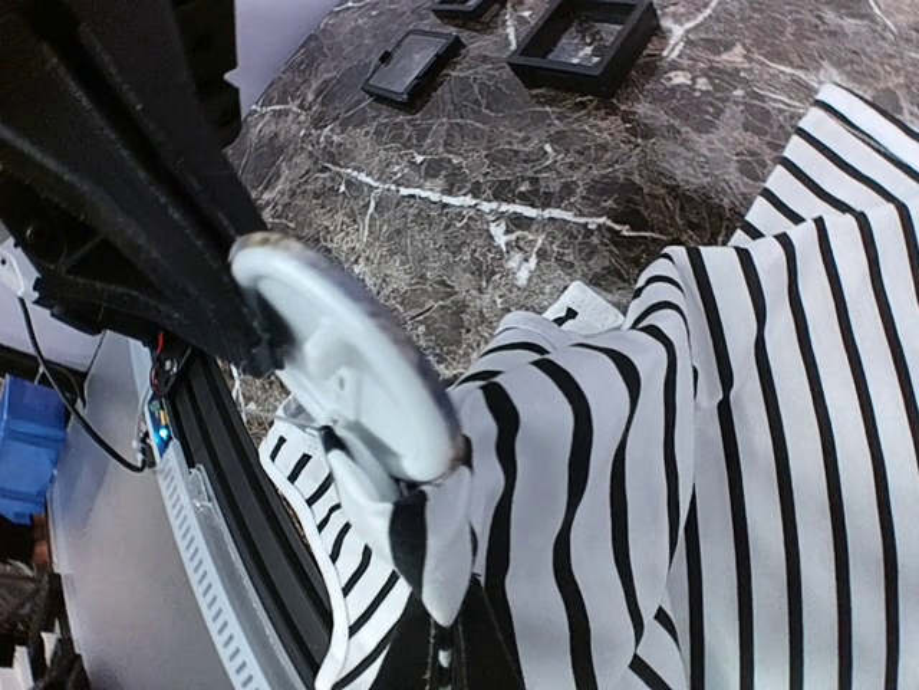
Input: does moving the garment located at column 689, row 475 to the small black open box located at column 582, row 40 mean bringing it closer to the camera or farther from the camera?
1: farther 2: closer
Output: 1
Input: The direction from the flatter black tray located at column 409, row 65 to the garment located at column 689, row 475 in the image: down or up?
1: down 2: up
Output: 1
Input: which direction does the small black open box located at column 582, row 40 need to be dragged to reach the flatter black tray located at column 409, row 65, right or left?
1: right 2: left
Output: 2
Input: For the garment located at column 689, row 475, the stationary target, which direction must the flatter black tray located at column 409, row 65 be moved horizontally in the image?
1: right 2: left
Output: 1
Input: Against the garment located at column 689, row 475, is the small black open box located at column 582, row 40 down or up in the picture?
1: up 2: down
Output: 1
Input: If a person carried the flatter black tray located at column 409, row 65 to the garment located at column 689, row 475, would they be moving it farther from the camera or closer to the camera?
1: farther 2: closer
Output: 2
